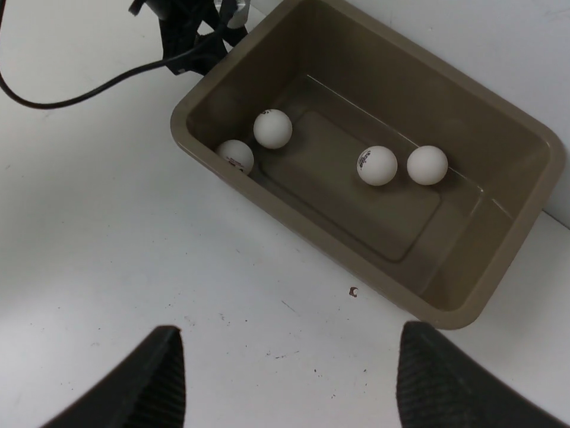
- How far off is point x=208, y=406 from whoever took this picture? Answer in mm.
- about 460mm
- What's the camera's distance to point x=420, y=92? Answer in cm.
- about 54.2cm
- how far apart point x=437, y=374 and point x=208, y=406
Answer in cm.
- about 40.3cm
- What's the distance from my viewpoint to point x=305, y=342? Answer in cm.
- about 49.3cm
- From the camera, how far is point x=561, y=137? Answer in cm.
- about 50.9cm
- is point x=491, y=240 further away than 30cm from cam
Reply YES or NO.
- YES
